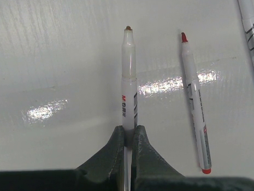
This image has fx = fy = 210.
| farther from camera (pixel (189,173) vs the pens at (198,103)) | pixel (189,173) |
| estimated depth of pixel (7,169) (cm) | 17.9 |
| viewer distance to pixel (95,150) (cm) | 18.2 |
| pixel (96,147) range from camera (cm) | 18.0 |
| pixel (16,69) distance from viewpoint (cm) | 14.9 |
